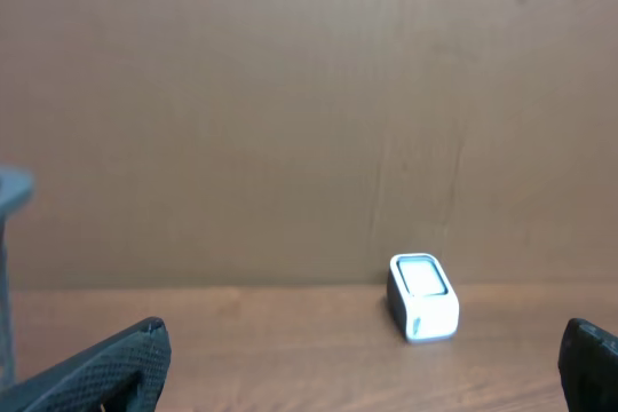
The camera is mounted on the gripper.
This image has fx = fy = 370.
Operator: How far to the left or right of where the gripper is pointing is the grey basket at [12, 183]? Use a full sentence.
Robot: The left-right offset of the grey basket at [12, 183] with respect to the end effector is 24.7 cm to the left.
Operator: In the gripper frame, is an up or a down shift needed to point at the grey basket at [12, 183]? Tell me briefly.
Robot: Go down.
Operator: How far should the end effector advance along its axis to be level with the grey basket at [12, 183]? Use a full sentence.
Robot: In the pointing direction, the distance still to close between the jaws and the grey basket at [12, 183] is 17.2 cm.
